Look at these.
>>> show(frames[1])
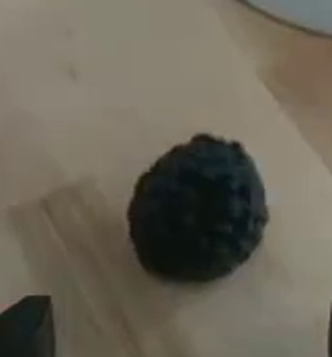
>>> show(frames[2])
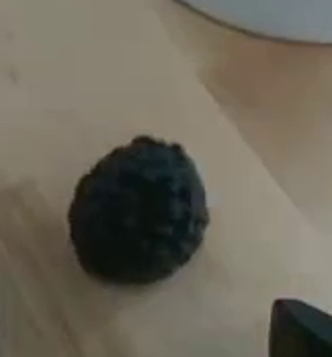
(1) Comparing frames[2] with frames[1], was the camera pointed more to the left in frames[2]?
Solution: No
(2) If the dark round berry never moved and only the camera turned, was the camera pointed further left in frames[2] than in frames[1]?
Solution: No
